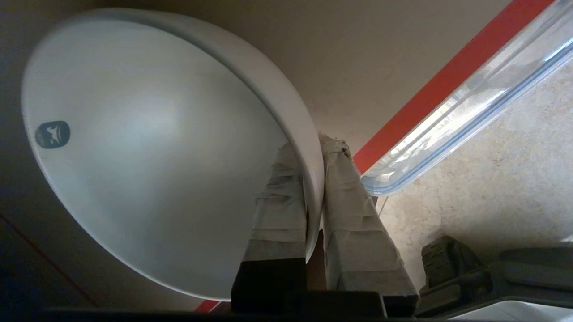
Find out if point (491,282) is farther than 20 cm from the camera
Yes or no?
Yes.
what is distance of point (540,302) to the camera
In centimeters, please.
38.1 cm.
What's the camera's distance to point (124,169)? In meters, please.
0.157 m.
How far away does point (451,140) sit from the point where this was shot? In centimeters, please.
30.1 cm.
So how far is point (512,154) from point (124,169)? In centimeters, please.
65.3 cm.
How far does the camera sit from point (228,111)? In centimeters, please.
15.3 cm.
